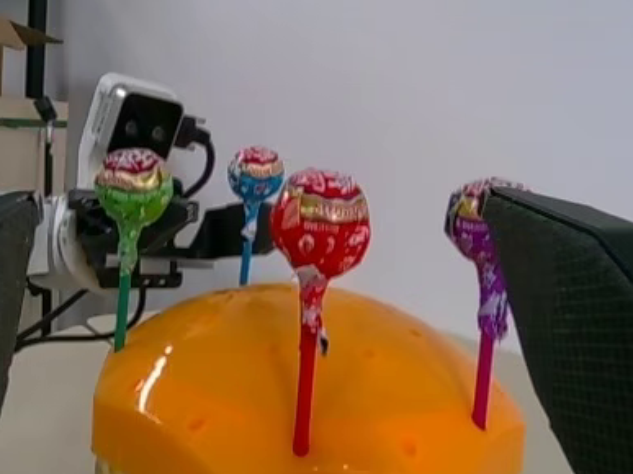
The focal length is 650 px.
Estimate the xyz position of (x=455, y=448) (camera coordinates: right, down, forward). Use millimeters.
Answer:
(39, 61, 197)

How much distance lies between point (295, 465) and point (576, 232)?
127 mm

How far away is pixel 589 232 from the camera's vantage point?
81 mm

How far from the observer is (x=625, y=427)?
75 mm

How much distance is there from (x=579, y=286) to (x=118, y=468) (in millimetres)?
184

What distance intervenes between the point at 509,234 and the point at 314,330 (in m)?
0.085

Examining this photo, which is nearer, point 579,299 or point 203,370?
point 579,299

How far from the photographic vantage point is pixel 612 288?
0.075 m

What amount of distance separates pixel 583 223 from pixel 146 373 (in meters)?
0.177

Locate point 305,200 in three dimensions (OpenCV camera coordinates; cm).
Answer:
(-0.3, -1.0, 16.9)

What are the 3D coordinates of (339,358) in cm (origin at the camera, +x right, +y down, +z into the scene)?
(0.7, 4.0, 22.1)

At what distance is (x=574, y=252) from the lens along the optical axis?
3.22 inches

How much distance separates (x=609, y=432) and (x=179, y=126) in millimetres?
328

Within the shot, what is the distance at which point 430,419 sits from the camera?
0.202m

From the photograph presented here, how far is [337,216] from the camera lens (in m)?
0.167

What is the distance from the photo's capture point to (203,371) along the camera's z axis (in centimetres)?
21.9

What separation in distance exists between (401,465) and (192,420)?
0.064 m

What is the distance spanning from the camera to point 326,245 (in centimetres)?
16.8

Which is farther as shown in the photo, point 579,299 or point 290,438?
point 290,438

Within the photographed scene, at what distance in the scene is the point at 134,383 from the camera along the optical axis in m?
0.222
